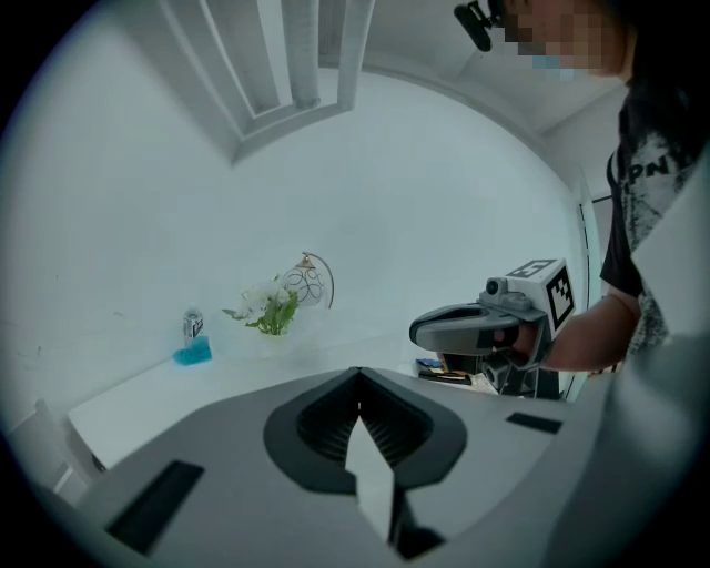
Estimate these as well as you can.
Q: Say the depth of the surface at (454, 201). [centimeters]
A: It's roughly 67.9 cm from the lens.
Q: Say the depth of the surface at (401, 143). [centimeters]
A: It's roughly 65.6 cm from the lens.
Q: Say the depth of the surface at (462, 267). [centimeters]
A: It's roughly 68.0 cm from the lens.
Q: Say the depth of the surface at (392, 170). [centimeters]
A: It's roughly 64.9 cm from the lens.
